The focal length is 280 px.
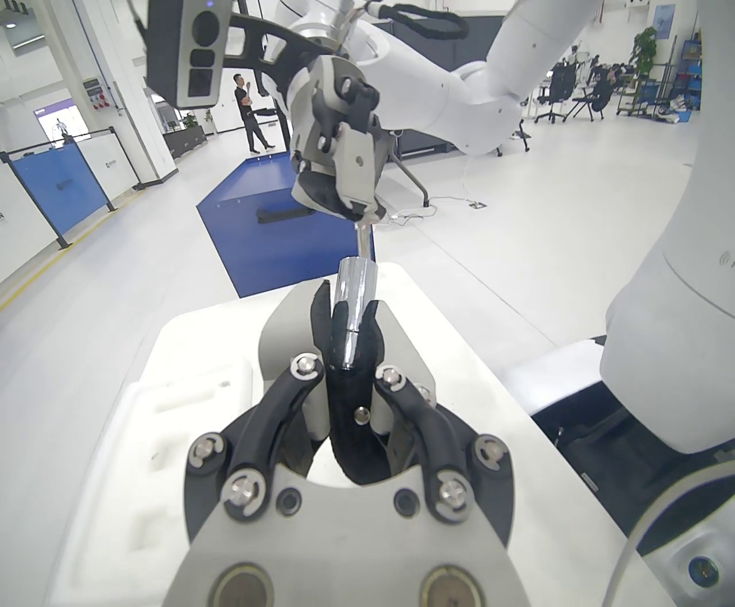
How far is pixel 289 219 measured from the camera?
647mm

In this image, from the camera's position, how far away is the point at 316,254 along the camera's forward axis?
28.43 inches

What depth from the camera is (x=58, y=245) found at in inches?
129.42

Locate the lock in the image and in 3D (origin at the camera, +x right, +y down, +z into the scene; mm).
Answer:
[354, 299], at (1, -4, 120)

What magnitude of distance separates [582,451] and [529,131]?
6.00 metres

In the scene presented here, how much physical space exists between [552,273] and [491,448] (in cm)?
196.9

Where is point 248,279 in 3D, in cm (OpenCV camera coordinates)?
(-27.9, -8.3, 74.5)

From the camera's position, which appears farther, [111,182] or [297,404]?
[111,182]

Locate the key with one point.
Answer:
[363, 241]

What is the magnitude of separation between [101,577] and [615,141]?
6127 mm

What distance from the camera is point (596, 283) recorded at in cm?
150.8

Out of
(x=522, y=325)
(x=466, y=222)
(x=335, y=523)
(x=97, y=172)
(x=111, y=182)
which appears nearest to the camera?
(x=335, y=523)

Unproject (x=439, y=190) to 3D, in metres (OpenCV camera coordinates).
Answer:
(0.962, -1.297, 2.967)

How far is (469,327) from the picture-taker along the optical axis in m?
1.38

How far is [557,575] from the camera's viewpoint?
232 mm

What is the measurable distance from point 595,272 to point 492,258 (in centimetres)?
59.0

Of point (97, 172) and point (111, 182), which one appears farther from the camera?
point (111, 182)

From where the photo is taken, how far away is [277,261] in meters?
0.72

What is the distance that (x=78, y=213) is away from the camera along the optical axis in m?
3.59
